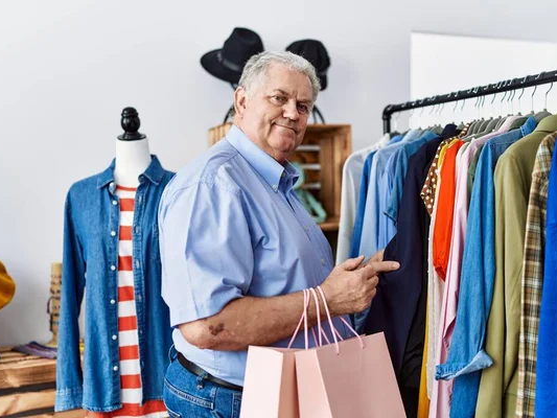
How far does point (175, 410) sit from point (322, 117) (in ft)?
6.73

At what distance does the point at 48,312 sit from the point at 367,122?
1895mm

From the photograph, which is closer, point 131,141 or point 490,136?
point 490,136

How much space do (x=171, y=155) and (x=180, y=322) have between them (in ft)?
6.19

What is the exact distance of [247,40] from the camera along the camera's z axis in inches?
114

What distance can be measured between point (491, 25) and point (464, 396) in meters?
2.83

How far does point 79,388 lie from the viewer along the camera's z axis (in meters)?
1.95

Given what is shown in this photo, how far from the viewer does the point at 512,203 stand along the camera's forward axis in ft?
4.76

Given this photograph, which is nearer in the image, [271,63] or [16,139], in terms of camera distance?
[271,63]

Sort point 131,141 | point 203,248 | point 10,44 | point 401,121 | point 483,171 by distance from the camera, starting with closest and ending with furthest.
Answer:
point 203,248, point 483,171, point 131,141, point 10,44, point 401,121

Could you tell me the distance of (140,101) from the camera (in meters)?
2.95

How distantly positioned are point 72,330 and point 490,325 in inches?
48.5

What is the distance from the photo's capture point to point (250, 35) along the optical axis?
2956 millimetres

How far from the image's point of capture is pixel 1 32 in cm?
267

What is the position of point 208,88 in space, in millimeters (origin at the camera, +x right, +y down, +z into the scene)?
(-341, -589, 3100)

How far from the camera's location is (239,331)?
124 centimetres

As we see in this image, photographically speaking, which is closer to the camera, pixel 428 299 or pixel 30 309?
pixel 428 299

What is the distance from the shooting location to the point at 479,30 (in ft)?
12.2

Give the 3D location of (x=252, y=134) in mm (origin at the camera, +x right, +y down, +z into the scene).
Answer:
(-61, -173, 1475)

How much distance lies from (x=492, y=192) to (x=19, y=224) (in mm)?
2017

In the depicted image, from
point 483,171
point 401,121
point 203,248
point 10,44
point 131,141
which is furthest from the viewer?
point 401,121

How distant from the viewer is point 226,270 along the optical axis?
123 centimetres

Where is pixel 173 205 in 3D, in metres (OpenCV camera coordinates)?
(-0.21, -0.01, 1.31)
